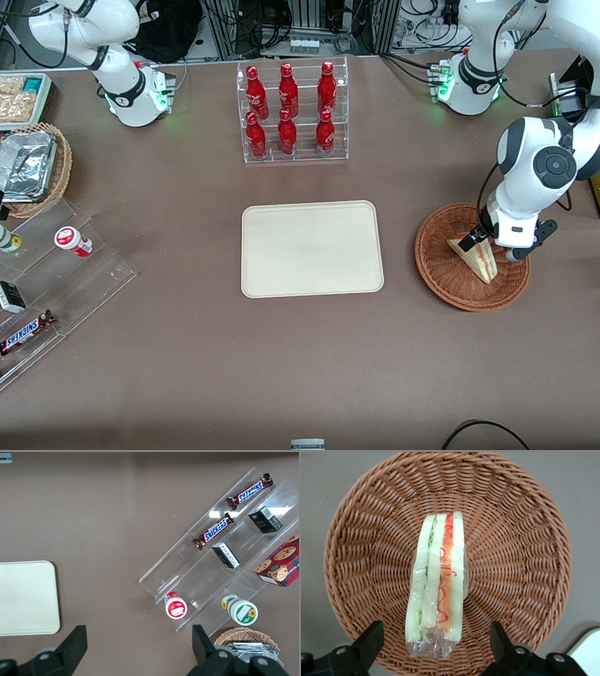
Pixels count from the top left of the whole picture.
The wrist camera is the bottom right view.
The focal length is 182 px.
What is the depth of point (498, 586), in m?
0.256
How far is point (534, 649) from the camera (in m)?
0.225
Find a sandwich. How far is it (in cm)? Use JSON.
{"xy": [439, 578], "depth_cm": 17.1}
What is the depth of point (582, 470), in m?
0.243
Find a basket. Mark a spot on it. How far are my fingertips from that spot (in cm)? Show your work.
Where the fingertips would meet: pixel (438, 624), depth: about 16.3 cm
Basket: pixel (521, 545), depth: about 24.9 cm
Forward = object depth - fingertip depth = 24.9 - 16.3 = 8.6 cm
Right of the fingertips: about 10.8 cm
Down from the fingertips: about -8.1 cm
Total distance = sqrt(forward^2 + right^2 + down^2) = sqrt(8.6^2 + 10.8^2 + (-8.1)^2) = 16.0 cm
